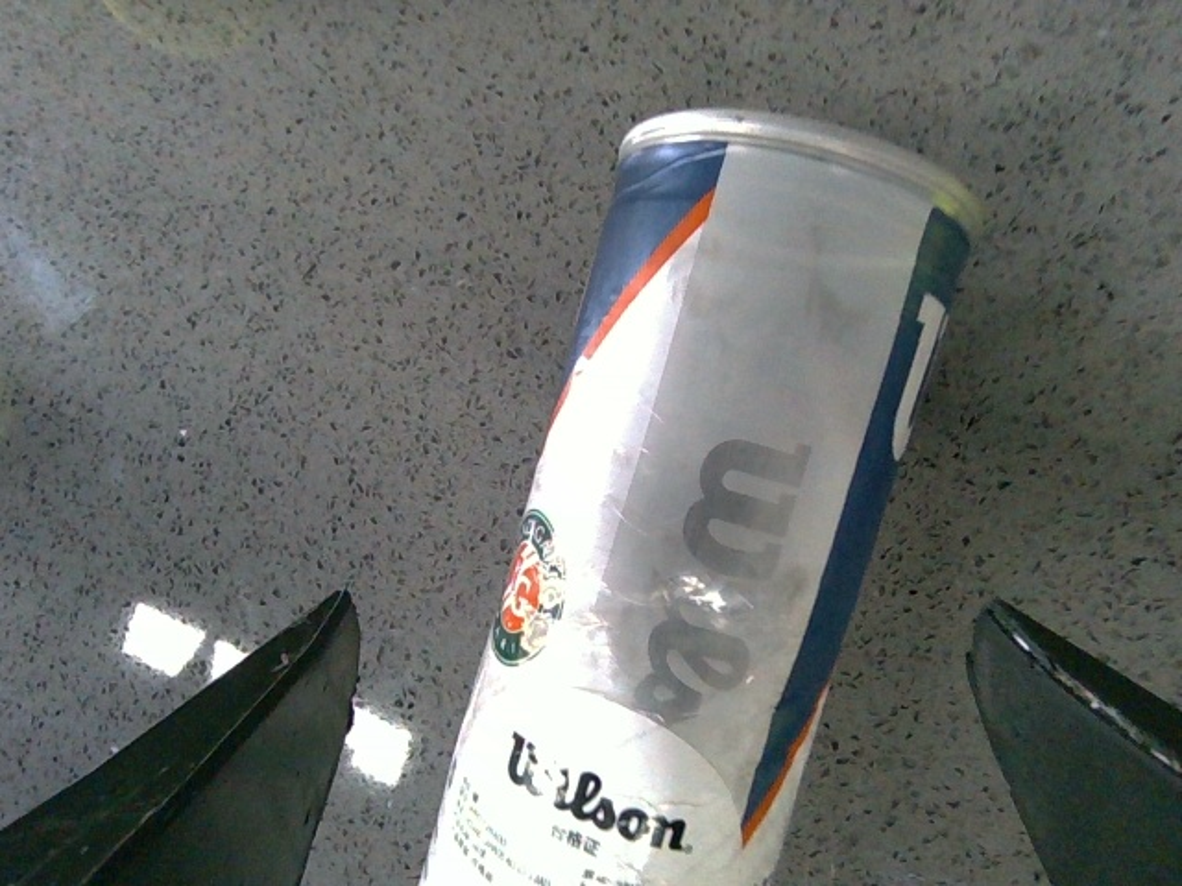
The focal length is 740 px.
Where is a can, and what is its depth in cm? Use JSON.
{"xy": [782, 257], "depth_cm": 11.7}
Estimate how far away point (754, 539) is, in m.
0.119
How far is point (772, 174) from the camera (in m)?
0.116
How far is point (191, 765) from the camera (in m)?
0.067
